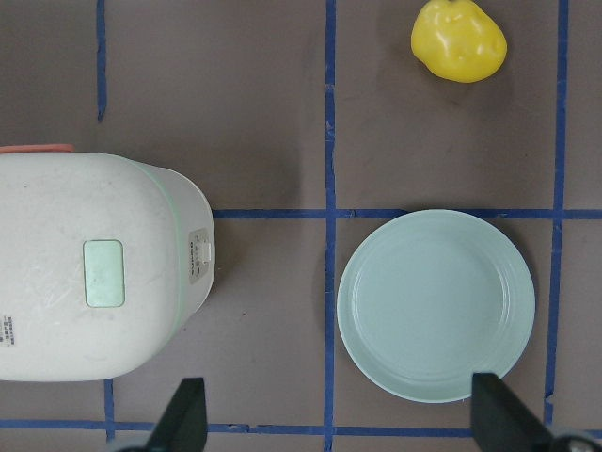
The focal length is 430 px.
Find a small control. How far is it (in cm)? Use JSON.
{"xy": [199, 257], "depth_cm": 37.9}
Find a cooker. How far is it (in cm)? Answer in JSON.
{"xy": [86, 273], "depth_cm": 29.0}
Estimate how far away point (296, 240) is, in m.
0.47
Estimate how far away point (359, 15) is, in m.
0.45
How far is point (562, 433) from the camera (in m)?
0.47
